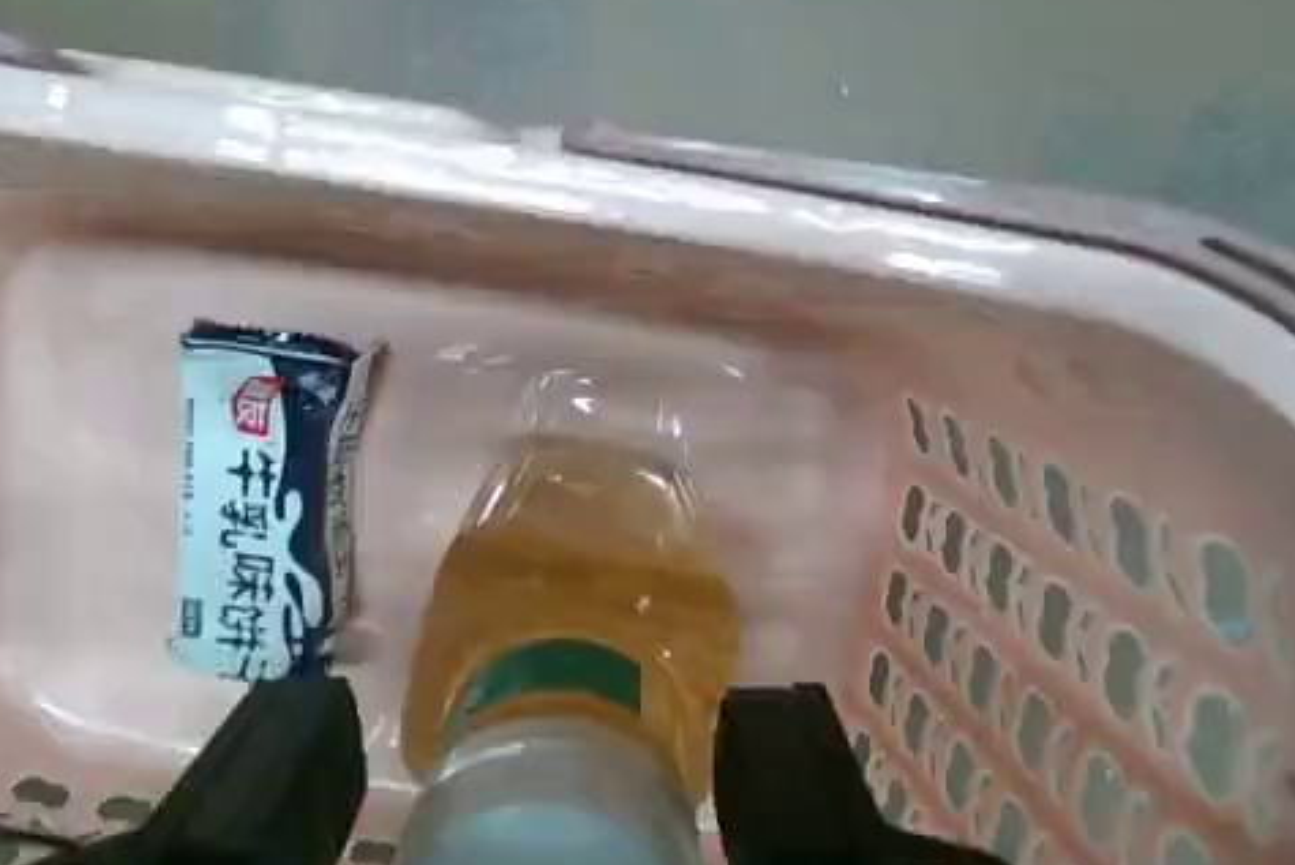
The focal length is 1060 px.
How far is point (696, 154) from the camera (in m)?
0.112
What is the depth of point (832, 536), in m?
0.282
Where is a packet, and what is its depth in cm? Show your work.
Position in the image: (260, 544)
Edge pixels: (240, 680), (281, 331)
Size in pixels = sqrt((281 - 240)^2 + (680 - 331)^2) = 351 px
Physical size ≈ 8.9 cm
Distance from the camera = focal length * physical size / size in pixels = 1060 * 8.9 / 351 = 26.9 cm
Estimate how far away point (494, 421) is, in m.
0.279
